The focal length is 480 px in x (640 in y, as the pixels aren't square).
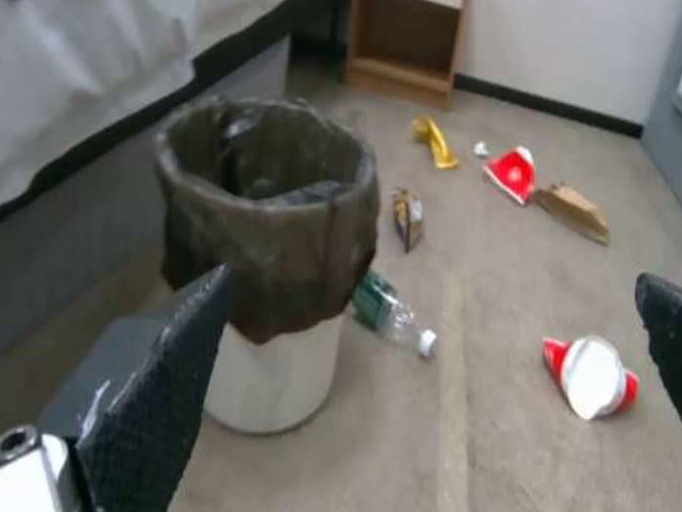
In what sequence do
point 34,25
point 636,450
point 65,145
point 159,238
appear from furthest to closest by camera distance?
point 159,238, point 636,450, point 65,145, point 34,25

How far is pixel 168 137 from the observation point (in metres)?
0.545

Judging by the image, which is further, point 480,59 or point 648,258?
point 480,59

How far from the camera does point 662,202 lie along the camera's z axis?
142.8 centimetres

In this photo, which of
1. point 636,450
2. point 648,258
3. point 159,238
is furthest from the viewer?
point 648,258

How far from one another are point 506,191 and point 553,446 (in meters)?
0.713

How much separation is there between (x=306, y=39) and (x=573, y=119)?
1117 mm

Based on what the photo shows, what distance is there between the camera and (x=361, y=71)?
1738mm

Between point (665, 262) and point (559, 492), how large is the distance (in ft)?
2.547

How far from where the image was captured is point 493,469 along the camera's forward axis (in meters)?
0.614

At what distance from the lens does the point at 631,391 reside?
0.714 metres

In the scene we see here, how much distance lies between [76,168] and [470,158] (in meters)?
1.079

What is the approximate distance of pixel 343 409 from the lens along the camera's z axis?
0.652m

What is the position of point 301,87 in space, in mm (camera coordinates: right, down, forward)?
(-131, -428, 1641)

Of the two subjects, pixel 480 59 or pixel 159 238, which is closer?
pixel 159 238

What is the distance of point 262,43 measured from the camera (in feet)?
3.740

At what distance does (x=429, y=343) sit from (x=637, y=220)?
0.910 metres

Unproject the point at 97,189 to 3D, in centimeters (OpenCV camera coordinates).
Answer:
(-34.7, -7.1, 70.9)

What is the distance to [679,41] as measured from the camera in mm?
1648

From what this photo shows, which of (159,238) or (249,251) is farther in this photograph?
(159,238)

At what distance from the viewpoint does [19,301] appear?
63.4cm

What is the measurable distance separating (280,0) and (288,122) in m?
0.516

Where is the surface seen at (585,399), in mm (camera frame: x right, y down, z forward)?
(376, 166, 704)
